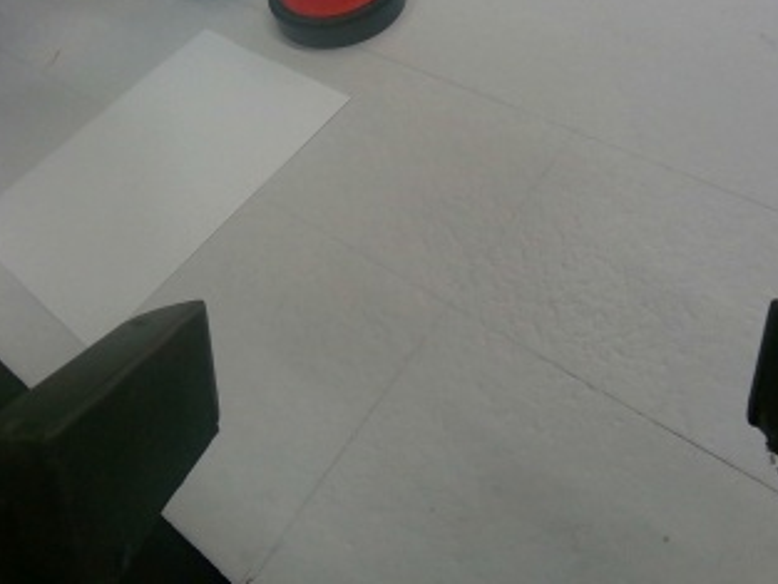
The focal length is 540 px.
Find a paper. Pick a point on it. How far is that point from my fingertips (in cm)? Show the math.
Where the fingertips would meet: at (474, 316), depth ≈ 11.2 cm
Paper: at (155, 175), depth ≈ 23.7 cm
Forward = object depth − fingertip depth = 23.7 − 11.2 = 12.5 cm
Right of the fingertips ≈ -13.1 cm
Down from the fingertips ≈ -5.5 cm
Total distance = √(forward² + right² + down²) = √(12.5² + (-13.1)² + (-5.5)²) = 18.9 cm
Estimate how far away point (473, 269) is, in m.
0.196
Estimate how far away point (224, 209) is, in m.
0.223
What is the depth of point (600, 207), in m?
0.201
